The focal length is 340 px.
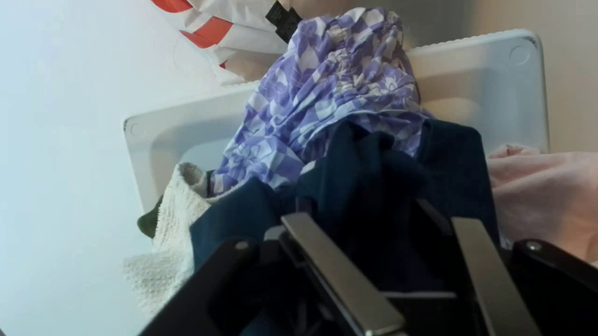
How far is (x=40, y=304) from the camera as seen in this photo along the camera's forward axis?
55.6cm

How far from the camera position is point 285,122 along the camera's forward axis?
0.235 metres

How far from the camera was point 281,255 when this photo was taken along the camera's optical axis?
11.9cm

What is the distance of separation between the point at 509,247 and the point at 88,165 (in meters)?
0.516

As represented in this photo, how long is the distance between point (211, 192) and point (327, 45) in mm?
139

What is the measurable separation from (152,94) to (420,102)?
0.346 meters

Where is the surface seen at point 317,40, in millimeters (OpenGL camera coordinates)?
(11, 88, -233)

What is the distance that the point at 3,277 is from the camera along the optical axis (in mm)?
555

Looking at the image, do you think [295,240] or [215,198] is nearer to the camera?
[295,240]

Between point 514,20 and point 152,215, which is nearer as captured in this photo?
point 152,215

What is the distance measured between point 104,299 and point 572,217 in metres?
0.595

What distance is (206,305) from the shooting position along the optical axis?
0.283ft

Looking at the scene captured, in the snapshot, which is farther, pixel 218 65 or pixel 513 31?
pixel 218 65

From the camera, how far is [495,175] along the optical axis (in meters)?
0.258

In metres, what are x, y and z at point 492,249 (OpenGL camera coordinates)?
(0.060, -0.025, -0.108)

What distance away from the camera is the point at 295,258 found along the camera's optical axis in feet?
0.365

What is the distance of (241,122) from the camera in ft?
0.988

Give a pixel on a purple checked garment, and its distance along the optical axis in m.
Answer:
(345, 84), 0.231 m
